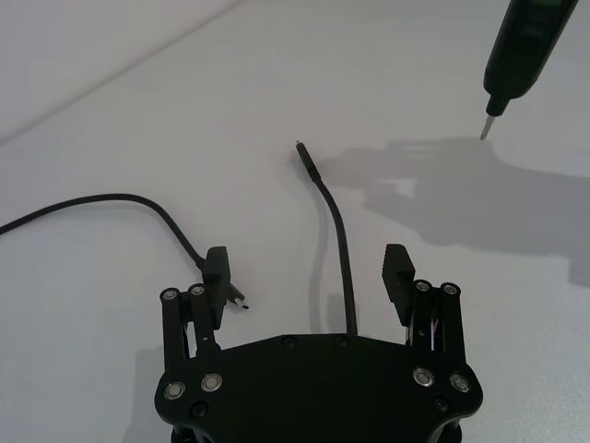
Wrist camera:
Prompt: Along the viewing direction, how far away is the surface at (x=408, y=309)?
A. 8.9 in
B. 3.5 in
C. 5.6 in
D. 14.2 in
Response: C. 5.6 in

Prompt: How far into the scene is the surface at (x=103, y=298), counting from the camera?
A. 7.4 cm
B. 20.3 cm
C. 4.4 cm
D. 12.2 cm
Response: B. 20.3 cm

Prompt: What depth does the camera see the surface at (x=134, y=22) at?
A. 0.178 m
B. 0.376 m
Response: B. 0.376 m

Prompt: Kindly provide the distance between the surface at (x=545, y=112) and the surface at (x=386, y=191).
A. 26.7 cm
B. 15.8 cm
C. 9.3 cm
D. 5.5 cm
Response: B. 15.8 cm

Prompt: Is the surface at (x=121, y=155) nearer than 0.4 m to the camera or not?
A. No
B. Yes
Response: B. Yes

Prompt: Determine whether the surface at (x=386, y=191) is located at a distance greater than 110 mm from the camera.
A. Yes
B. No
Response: A. Yes

